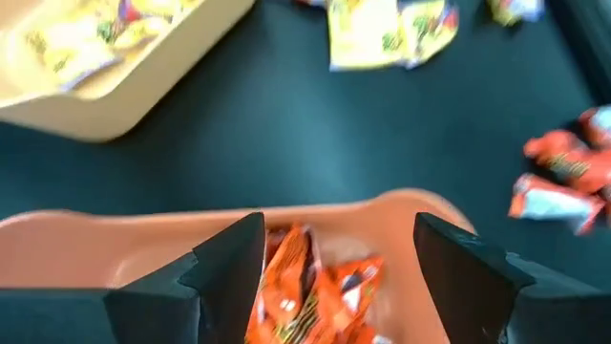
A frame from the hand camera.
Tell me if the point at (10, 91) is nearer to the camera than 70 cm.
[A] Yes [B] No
A
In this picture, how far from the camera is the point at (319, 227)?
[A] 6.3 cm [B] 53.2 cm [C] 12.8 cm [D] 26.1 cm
D
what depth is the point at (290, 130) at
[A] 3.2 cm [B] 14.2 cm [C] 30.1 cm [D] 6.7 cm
C
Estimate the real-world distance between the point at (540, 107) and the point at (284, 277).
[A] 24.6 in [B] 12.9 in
B
